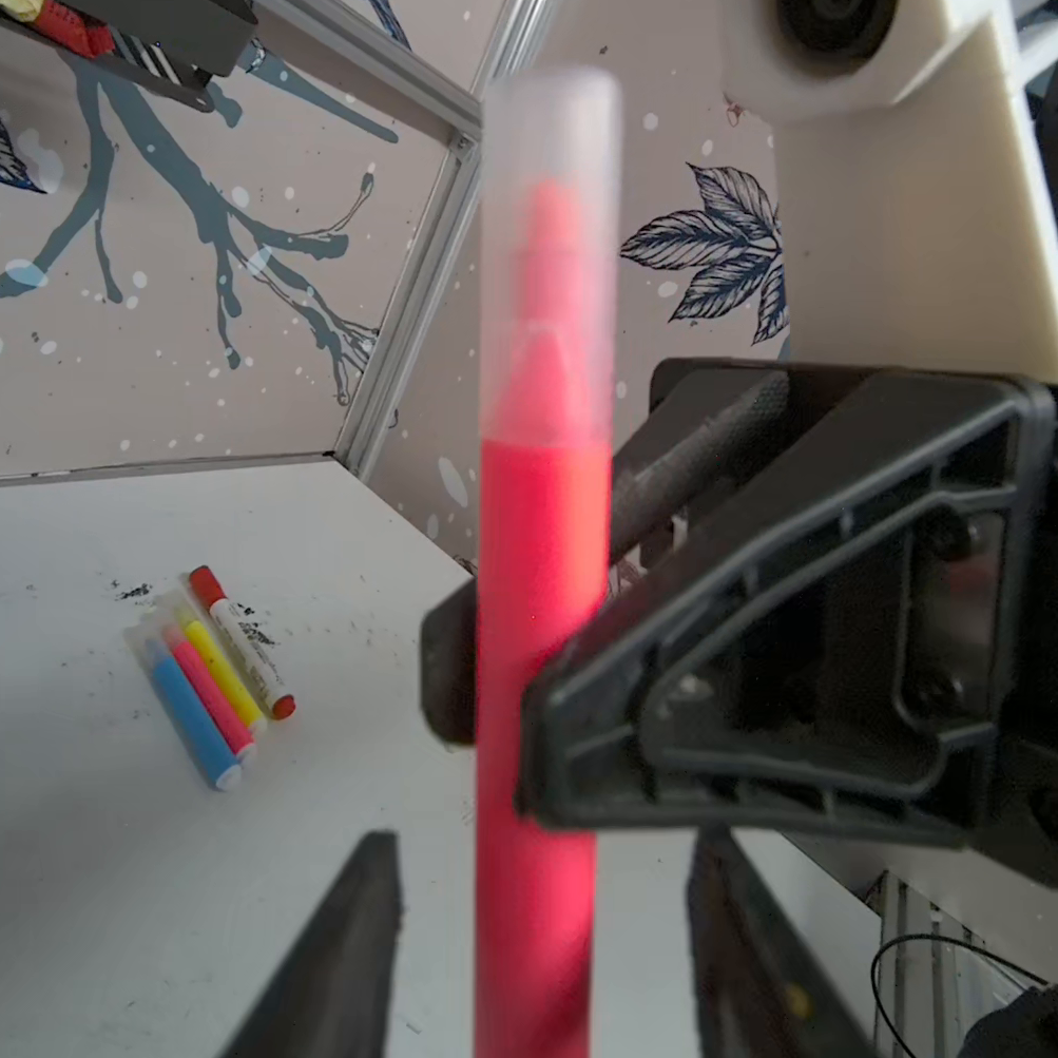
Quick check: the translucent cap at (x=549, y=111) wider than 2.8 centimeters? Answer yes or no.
no

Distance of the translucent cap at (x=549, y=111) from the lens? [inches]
3 inches

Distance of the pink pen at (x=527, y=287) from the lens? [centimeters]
8 centimeters

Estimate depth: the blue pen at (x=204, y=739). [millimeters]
430 millimeters

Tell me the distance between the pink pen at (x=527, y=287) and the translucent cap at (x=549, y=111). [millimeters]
17 millimeters

